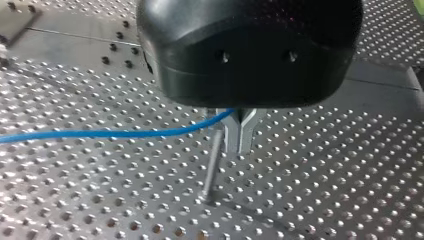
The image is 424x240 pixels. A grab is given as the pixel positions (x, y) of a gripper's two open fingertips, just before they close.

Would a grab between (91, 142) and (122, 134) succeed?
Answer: No

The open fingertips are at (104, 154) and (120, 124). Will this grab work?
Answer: Yes

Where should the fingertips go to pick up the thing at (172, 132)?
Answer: [[115, 150], [126, 128]]

